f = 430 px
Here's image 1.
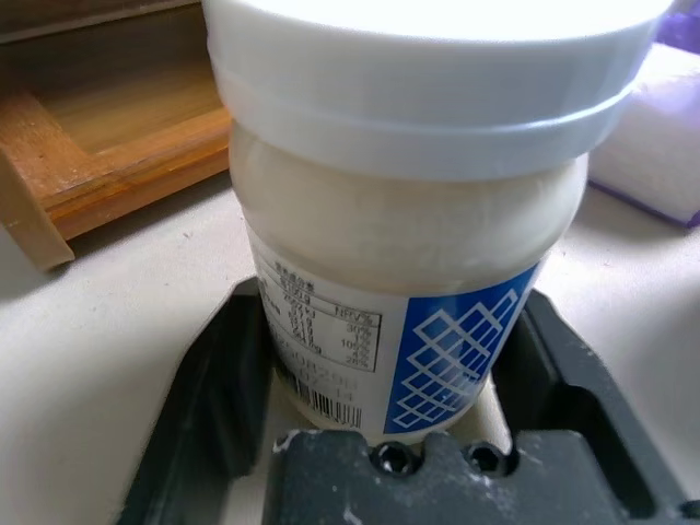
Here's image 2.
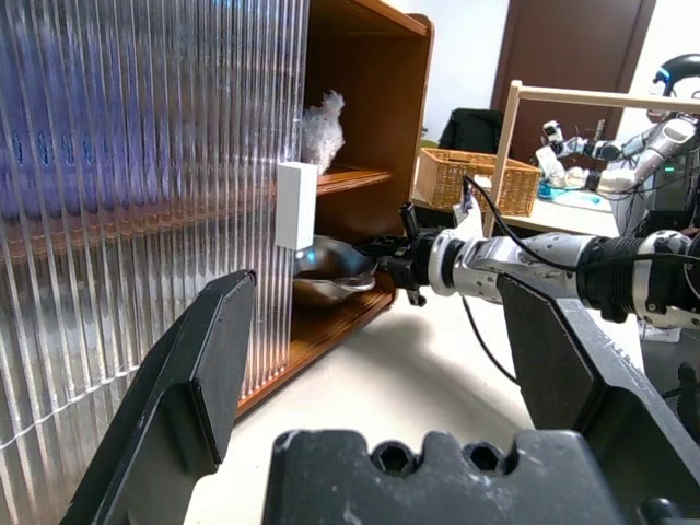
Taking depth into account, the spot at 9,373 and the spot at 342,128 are 44 centimetres apart.
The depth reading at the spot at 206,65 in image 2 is 22 centimetres.
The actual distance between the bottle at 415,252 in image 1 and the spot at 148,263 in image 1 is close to 11 centimetres.
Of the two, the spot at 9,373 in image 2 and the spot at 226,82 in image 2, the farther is the spot at 226,82 in image 2.
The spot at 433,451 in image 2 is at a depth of 6 centimetres.
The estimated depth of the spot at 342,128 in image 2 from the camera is 53 centimetres.
